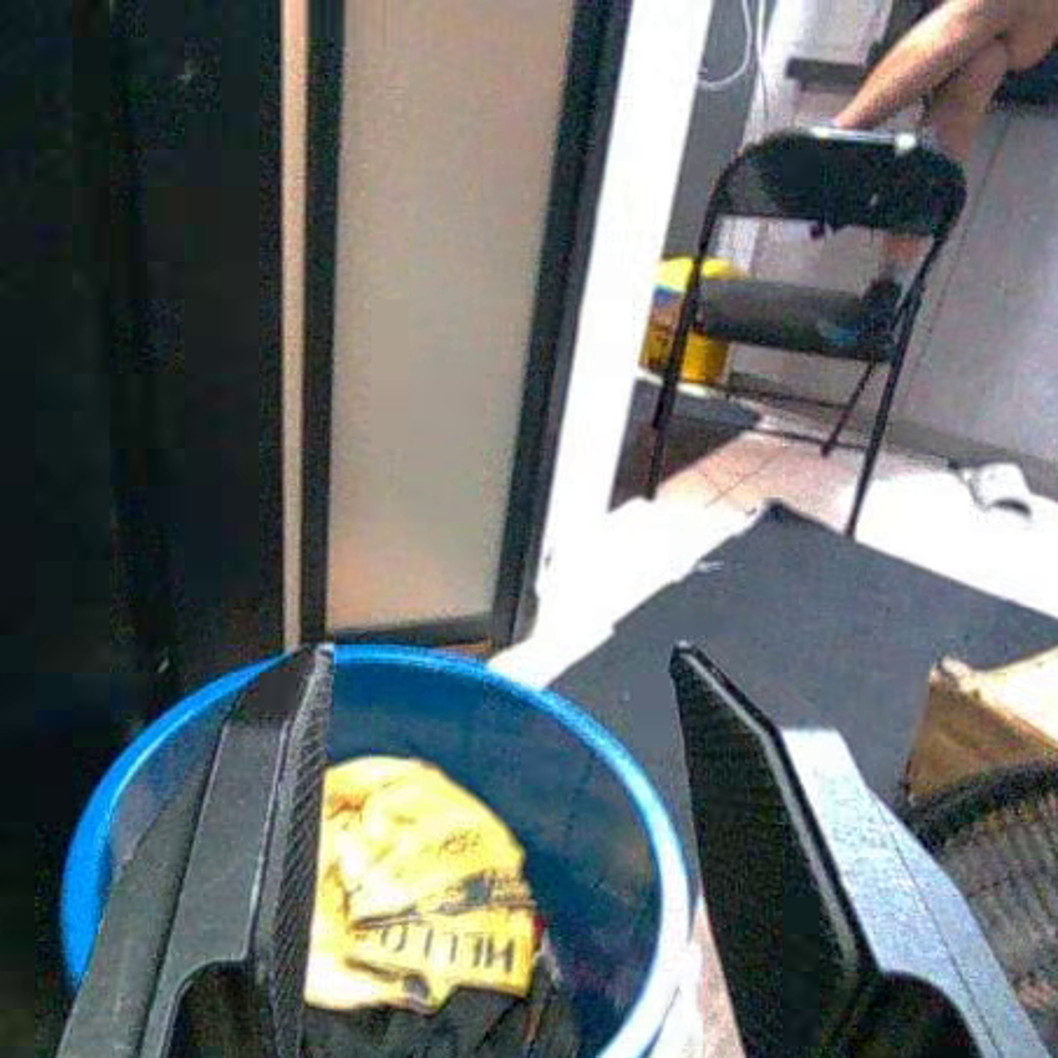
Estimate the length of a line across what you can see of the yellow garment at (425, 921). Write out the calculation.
Actual size ~ 14.3 cm
Edge pixels: (417, 1010), (439, 771)
Size in the image = sqrt((439 - 417)**2 + (1010 - 771)**2) = 240 px
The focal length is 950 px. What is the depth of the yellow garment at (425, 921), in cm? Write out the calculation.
Depth = focal length * actual size / size in the image = 950 * 14.3 / 240 = 56.6 cm
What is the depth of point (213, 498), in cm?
56.9
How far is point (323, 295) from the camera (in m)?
1.099
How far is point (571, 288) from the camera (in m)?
1.204
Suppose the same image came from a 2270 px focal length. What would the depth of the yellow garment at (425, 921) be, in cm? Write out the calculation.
Depth = focal length * actual size / size in the image = 2270 * 14.3 / 240 = 135.3 cm
